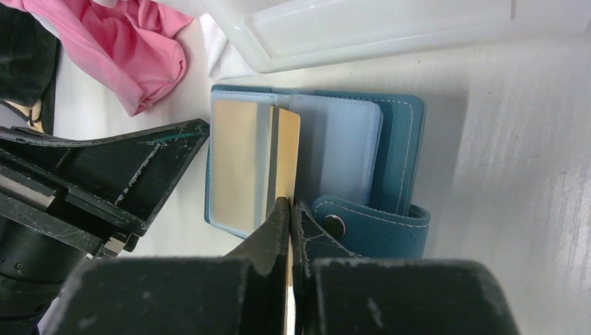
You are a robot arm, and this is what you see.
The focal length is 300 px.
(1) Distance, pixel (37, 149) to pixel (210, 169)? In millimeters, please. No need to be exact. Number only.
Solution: 96
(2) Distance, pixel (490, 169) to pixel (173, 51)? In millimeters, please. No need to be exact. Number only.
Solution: 219
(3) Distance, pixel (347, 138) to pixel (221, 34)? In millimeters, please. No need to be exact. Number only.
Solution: 102
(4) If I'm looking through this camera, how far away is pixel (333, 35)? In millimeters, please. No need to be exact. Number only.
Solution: 109
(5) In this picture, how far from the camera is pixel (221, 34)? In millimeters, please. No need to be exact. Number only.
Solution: 178
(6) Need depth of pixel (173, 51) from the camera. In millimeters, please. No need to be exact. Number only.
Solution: 226
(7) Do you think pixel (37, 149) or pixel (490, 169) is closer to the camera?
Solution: pixel (490, 169)
